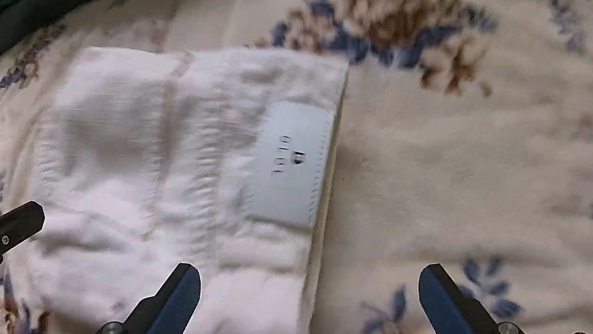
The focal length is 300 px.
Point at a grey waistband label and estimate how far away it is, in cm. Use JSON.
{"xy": [293, 166], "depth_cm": 15.8}
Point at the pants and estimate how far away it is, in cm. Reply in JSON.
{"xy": [164, 171], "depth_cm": 17.8}
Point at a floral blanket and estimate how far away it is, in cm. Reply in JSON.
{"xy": [505, 147], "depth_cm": 18.7}
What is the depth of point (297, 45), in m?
0.224
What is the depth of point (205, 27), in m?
0.239
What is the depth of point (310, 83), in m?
0.166
